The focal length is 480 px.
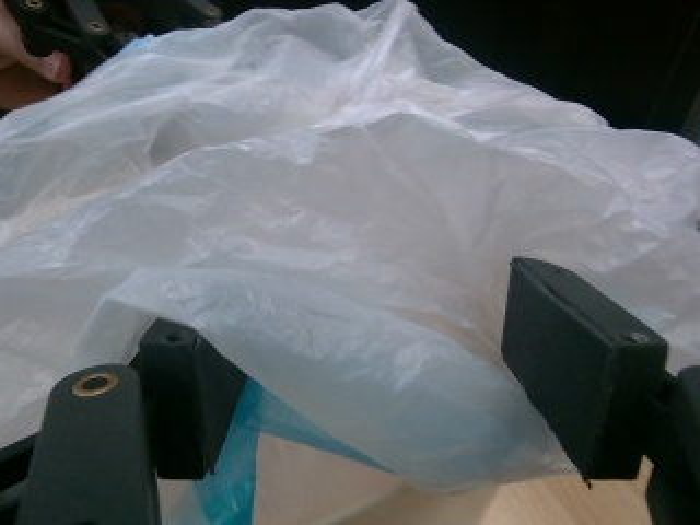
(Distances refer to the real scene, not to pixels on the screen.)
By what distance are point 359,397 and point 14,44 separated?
0.260 metres

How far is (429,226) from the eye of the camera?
12.7 cm

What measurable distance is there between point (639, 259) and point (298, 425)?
0.304ft

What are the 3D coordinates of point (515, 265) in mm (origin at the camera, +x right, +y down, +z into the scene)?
(35, 1, 102)

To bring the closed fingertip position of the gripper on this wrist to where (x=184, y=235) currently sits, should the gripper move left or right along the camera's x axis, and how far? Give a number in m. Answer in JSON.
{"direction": "left", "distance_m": 0.049}

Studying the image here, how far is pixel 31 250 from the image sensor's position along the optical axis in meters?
0.116

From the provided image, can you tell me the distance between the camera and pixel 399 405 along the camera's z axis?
9.8 cm

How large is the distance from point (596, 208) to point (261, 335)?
0.091 m

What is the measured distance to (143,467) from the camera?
0.056 metres

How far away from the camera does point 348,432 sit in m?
0.101

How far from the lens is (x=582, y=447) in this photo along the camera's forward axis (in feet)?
0.270

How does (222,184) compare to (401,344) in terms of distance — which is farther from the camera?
(222,184)

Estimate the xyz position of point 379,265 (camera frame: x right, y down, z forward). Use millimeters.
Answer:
(7, 1, 119)

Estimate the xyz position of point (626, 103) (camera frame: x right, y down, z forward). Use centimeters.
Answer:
(74.7, -42.9, 129.2)

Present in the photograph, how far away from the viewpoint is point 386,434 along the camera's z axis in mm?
101

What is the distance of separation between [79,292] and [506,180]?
11.4cm

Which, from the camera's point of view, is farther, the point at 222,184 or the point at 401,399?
the point at 222,184

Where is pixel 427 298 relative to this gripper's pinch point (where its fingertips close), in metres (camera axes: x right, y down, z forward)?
(0.013, 0.003, 0.008)

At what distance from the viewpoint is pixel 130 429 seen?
0.061m

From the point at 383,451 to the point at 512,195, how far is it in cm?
7.4

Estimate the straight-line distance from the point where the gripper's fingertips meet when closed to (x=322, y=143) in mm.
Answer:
43

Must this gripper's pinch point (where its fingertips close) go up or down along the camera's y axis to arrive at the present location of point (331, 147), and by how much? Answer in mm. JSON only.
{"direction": "up", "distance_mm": 37}

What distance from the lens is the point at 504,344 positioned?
0.115 metres

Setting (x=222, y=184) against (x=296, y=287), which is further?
(x=222, y=184)

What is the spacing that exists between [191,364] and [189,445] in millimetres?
14
